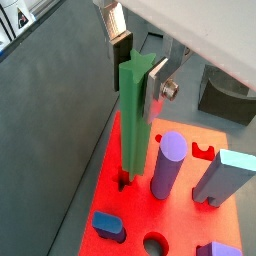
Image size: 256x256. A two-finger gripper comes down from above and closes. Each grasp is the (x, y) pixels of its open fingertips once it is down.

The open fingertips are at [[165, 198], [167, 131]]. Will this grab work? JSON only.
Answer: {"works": true}

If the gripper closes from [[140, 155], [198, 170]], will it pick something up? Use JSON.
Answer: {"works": true}

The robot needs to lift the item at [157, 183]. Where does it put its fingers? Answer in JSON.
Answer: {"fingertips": [[150, 151], [188, 173]]}

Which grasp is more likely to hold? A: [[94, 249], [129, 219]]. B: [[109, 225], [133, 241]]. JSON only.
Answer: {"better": "A", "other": "finger_hits_object"}

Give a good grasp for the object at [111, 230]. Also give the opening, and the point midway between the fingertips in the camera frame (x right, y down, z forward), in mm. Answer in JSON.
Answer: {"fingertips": [[106, 249], [114, 211]], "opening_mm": 38, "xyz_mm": [-21, 108, 223]}

